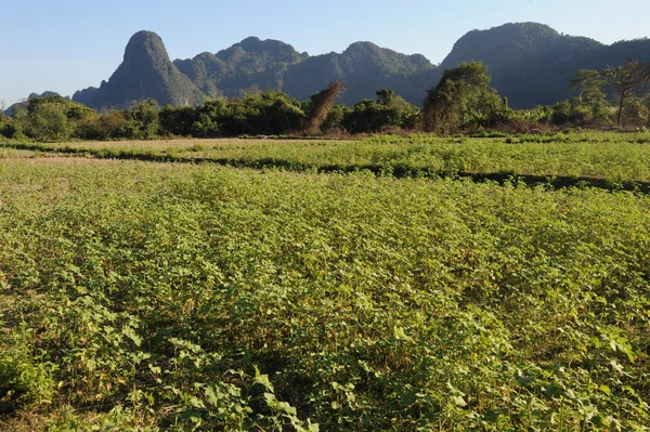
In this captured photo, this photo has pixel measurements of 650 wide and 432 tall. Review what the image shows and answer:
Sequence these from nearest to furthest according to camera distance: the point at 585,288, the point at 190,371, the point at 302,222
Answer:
the point at 190,371
the point at 585,288
the point at 302,222

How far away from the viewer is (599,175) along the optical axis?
47.6 ft

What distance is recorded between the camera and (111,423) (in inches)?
124

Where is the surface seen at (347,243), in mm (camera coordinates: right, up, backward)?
(389, -475, -7469)

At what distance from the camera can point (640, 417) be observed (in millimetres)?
3680

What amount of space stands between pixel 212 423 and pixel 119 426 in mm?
706

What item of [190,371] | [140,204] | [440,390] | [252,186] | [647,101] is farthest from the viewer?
[647,101]

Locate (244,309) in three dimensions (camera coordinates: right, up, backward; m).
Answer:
(-0.87, -1.00, -4.59)

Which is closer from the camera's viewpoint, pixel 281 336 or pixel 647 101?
pixel 281 336

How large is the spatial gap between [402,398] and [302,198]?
7276 millimetres

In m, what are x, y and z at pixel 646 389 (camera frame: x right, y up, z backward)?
(3.38, -1.82, -4.48)

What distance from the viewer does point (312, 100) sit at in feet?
150

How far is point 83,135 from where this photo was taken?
45.0 meters

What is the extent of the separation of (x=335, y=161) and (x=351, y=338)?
1542 cm

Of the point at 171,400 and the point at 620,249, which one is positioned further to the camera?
the point at 620,249

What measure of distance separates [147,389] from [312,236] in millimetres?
3243

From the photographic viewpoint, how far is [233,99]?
2152 inches

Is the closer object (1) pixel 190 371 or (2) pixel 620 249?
(1) pixel 190 371

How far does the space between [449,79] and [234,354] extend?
38922mm

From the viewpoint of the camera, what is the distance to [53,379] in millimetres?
4551

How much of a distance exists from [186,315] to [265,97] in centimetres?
4776

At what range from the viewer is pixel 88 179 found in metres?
16.2

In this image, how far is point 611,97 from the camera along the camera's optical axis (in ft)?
256
